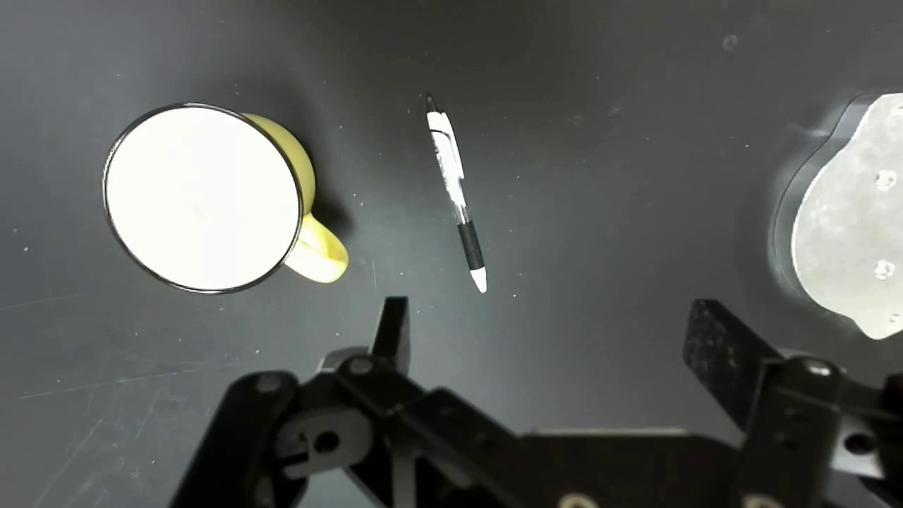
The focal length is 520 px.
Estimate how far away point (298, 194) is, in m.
0.263
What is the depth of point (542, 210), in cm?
37.0
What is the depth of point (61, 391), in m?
0.366
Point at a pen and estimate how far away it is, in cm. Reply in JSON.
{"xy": [437, 118], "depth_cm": 34.1}
